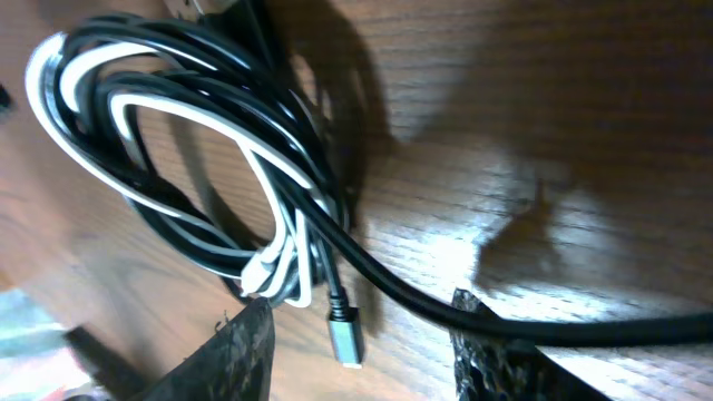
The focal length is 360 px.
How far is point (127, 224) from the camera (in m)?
0.232
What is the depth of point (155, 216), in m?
0.144
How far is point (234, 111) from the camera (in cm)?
9.2
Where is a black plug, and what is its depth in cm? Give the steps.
Position in the image: (345, 324)
Endpoints: (329, 332), (360, 326)
Span in pixels = √((360 - 329)² + (332 - 326)²) = 32 px
Real span ≈ 1.2 cm
Distance from the camera = focal length · real span / span in pixels = 360 · 1.2 / 32 = 13.5 cm
